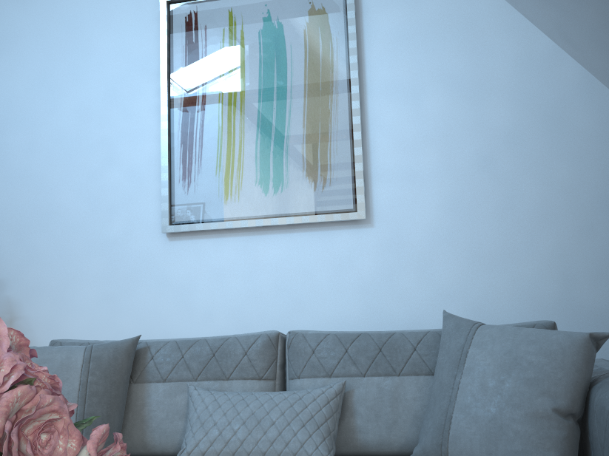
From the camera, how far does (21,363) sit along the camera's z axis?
1.48ft

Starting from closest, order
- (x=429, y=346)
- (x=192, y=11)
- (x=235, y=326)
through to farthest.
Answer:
(x=429, y=346), (x=235, y=326), (x=192, y=11)

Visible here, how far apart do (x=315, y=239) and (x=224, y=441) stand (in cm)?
116

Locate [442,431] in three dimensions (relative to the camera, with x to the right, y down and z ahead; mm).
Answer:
(394, 584, 1872)

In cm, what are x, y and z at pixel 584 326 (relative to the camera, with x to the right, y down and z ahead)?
(116, 41, 268)

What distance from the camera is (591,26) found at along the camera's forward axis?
2475mm

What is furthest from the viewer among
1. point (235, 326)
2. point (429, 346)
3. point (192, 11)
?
point (192, 11)

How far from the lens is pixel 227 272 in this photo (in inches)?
120

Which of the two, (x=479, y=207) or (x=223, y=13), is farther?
(x=223, y=13)

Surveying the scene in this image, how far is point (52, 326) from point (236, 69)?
4.98 feet

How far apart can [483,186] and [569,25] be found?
2.41 ft

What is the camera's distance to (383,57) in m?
3.00

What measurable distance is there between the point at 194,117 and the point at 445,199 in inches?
48.9

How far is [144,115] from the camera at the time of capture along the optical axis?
3.24m

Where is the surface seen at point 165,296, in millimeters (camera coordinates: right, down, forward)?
(-651, 322, 3100)

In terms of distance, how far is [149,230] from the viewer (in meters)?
3.16

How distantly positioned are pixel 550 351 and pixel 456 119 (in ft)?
4.43

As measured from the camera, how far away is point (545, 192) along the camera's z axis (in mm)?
2774

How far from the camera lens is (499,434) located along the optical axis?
1.77m

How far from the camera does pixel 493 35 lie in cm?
290

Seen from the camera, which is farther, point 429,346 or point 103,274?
point 103,274

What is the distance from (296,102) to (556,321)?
1496mm

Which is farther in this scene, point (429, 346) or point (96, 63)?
point (96, 63)
